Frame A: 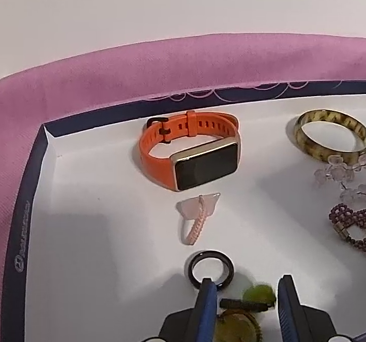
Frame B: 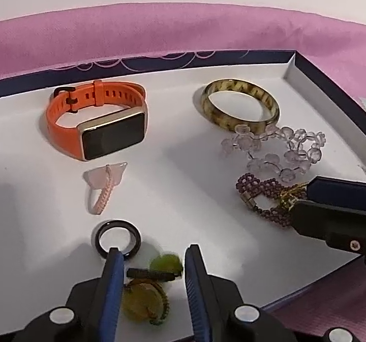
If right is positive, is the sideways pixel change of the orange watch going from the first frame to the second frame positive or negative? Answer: negative
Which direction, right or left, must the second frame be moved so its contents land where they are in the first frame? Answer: right
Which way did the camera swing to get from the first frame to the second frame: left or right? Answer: right
